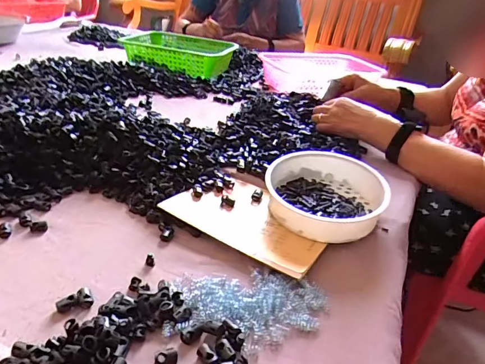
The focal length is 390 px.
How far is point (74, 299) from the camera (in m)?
0.379
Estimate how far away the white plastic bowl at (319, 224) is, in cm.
53.4
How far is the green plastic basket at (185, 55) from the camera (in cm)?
113.0
